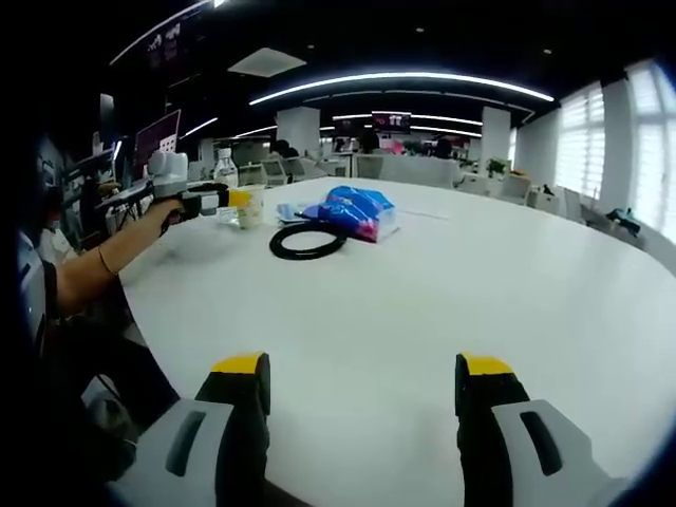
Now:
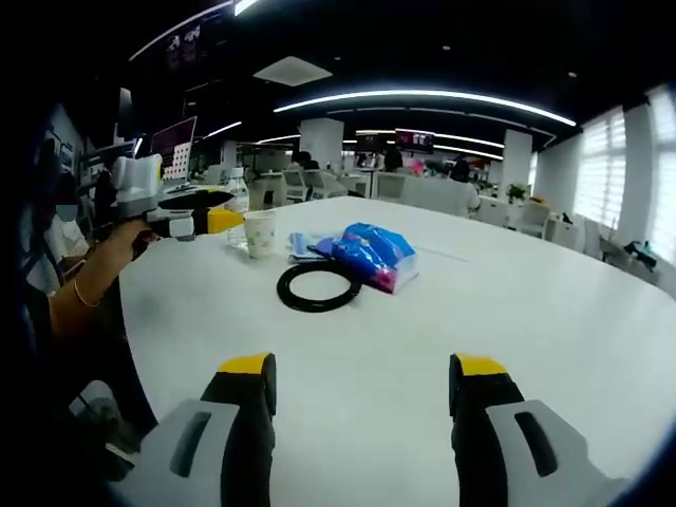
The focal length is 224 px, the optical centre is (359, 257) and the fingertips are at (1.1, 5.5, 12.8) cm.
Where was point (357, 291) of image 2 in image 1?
[343, 242]
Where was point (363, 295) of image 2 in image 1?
[349, 245]
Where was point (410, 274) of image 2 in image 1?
[391, 227]
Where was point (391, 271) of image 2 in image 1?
[373, 222]
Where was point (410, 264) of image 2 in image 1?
[390, 218]
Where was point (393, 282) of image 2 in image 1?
[375, 232]
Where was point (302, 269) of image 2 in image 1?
[292, 230]
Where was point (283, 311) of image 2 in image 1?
[275, 263]
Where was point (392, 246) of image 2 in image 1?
[372, 201]
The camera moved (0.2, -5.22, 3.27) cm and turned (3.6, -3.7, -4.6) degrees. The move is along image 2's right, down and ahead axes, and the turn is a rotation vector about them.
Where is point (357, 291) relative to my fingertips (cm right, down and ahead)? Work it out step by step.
Match in image 1: (343, 242)
Lens distortion: small
With the camera's turn undone = (343, 242) rotated by (-3.6, 3.7, 4.6) degrees = (358, 255)
Disparity in y = 255 - 291 = -36 px
Pixels from centre = 255 - 257 = -2 px
Depth = (focal length * move down - pixels from centre * move ahead) / disparity = (224 * (-5.22) - (-2) * 3.27) / (-36) = (-1169.28 - (-6.54)) / (-36) = -1162.74 / (-36) = 32.3 cm
Right of the camera = (x - centre x) * depth / focal length = (357 - 359) * 32.3 / 224 = -0.3 cm
Down from the camera = (y - centre y) * depth / focal length = (291 - 257) * 32.3 / 224 = 4.9 cm
Offset = (right, down, depth) - fingertips = (-0.3, 4.9, 32.3) - (1.1, 5.5, 12.8) = (-1.4, -0.6, 19.5) cm
Between the fingers? no
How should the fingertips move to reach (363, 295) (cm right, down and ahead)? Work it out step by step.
Match in image 1: (349, 245)
Lens distortion: small
With the camera's turn undone = (349, 245) rotated by (-3.6, 3.7, 4.6) degrees = (364, 259)
Disparity in y = 259 - 295 = -36 px
Pixels from centre = 259 - 257 = 2 px
Depth = (focal length * move down - pixels from centre * move ahead) / disparity = (224 * (-5.22) - 2 * 3.27) / (-36) = (-1169.28 - 6.54) / (-36) = -1175.82 / (-36) = 32.7 cm
Right of the camera = (x - centre x) * depth / focal length = (363 - 359) * 32.7 / 224 = 0.6 cm
Down from the camera = (y - centre y) * depth / focal length = (295 - 257) * 32.7 / 224 = 5.5 cm
Offset = (right, down, depth) - fingertips = (0.6, 5.5, 32.7) - (1.1, 5.5, 12.8) = (-0.5, 0.0, 19.9) cm
Between the fingers? no
